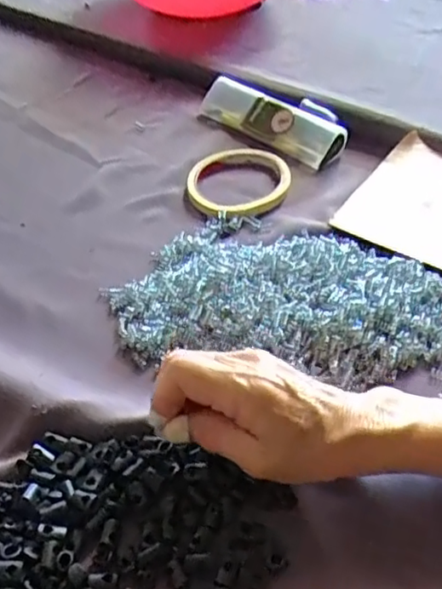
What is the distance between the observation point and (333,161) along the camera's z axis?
583 millimetres

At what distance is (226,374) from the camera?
29.7cm

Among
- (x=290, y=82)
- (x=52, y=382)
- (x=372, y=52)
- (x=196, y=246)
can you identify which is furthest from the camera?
(x=372, y=52)

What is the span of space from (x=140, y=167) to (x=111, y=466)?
0.330m

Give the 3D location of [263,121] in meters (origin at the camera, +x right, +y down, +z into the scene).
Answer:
(0.041, -0.167, 0.607)

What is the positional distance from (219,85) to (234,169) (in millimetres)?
137

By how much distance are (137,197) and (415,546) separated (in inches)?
14.56

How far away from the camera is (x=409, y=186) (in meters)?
0.531

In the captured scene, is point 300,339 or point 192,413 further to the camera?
point 300,339

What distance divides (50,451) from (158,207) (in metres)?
0.251

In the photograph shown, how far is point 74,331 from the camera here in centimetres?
43.4

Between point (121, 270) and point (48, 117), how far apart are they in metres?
0.272

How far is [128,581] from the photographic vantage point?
295 mm

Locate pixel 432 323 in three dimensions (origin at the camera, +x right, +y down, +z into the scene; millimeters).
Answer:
(146, 21, 419)

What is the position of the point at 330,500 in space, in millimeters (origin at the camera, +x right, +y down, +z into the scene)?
(61, 115, 329)

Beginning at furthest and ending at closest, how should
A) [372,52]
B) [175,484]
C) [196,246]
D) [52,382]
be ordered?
[372,52] > [196,246] > [52,382] > [175,484]

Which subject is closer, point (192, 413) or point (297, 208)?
point (192, 413)

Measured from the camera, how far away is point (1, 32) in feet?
2.721

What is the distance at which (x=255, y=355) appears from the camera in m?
0.317

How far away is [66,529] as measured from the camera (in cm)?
31.1

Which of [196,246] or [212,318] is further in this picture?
[196,246]

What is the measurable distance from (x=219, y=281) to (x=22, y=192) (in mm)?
226

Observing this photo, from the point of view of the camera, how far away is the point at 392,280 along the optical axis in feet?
1.450
